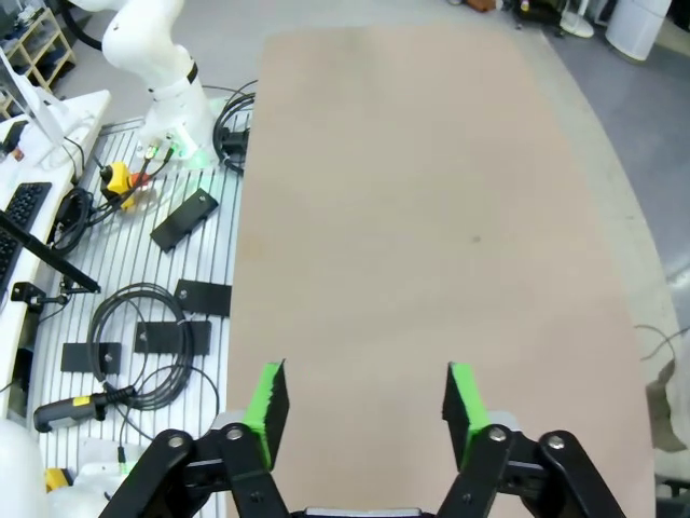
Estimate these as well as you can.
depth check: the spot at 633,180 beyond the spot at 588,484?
Yes
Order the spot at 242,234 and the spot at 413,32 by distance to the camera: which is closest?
The spot at 242,234
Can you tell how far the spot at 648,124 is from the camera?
About 188.2 cm
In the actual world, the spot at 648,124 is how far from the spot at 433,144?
About 232.9 cm
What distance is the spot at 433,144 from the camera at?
About 63.6 cm
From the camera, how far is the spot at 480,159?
About 62.0 cm
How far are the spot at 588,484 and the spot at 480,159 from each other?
About 62.1 cm
